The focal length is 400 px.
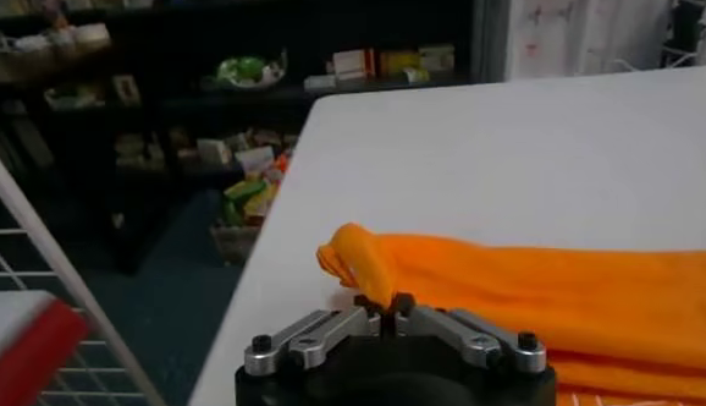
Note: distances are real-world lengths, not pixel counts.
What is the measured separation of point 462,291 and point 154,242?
179.5cm

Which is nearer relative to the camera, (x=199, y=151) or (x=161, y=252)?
(x=161, y=252)

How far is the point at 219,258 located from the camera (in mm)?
1655

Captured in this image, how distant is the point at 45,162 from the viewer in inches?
86.16

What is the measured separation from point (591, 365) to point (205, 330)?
1.337 metres

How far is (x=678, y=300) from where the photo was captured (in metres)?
0.262

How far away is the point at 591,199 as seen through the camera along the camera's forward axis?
1.153 feet

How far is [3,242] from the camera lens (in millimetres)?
1935

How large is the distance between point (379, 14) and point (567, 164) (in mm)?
1560

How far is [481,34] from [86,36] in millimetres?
1562

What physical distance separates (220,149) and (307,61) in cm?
59.5

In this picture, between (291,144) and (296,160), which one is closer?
(296,160)

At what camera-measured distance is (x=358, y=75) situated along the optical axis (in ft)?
5.889

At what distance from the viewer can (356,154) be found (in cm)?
47.5

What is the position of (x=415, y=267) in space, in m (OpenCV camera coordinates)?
(0.045, 0.046, 0.286)

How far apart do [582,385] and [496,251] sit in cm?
9.8

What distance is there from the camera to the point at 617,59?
70.37 inches

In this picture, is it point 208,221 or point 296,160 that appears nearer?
point 296,160

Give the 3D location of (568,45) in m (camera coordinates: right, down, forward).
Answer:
(0.797, -0.579, 1.452)

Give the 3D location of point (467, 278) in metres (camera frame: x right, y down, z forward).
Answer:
(0.080, 0.053, 0.279)

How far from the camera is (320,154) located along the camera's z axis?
486 millimetres

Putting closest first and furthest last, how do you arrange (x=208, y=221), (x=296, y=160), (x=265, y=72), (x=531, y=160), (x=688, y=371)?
(x=688, y=371) → (x=531, y=160) → (x=296, y=160) → (x=265, y=72) → (x=208, y=221)

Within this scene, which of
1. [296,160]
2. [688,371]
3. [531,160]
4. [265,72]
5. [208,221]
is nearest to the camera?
[688,371]
